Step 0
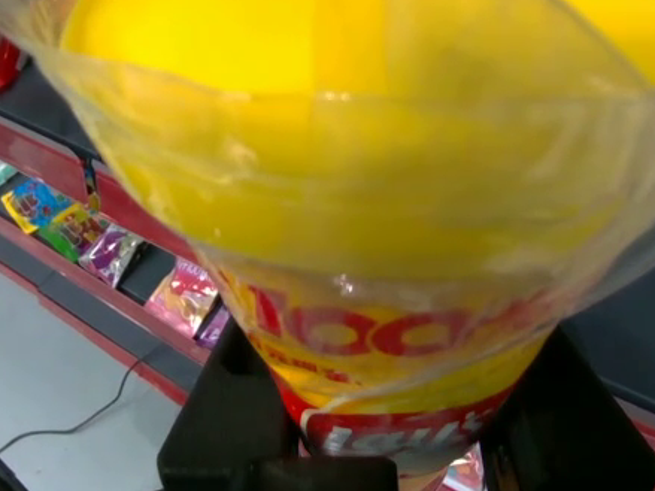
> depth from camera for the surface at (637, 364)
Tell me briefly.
Roughly 0.237 m from the viewpoint.
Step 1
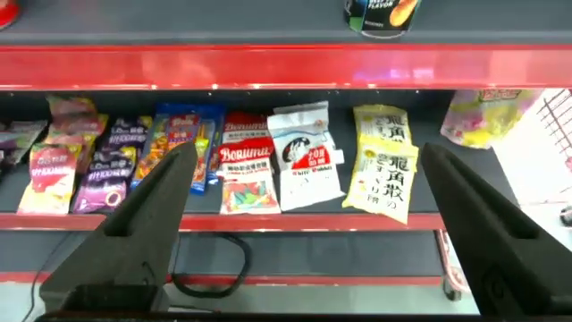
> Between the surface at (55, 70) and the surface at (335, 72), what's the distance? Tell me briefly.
I'd say 0.266 m.
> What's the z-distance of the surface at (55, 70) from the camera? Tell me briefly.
Roughly 0.281 m.
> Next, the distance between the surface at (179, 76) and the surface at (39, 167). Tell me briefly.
Estimated: 0.595 m.
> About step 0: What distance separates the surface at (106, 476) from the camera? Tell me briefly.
Roughly 1.152 m.
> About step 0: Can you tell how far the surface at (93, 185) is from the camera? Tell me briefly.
About 0.401 m.
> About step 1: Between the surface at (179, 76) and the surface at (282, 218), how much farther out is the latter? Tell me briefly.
About 0.349 m.
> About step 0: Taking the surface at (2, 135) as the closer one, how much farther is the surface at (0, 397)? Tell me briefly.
0.857 m behind.
